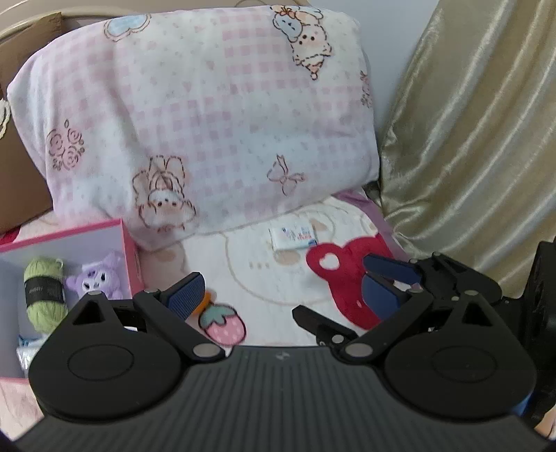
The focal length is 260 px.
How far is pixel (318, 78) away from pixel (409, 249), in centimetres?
62.4 centimetres
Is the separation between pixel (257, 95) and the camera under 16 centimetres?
No
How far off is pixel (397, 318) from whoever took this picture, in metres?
0.073 metres
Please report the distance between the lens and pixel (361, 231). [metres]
0.522 metres
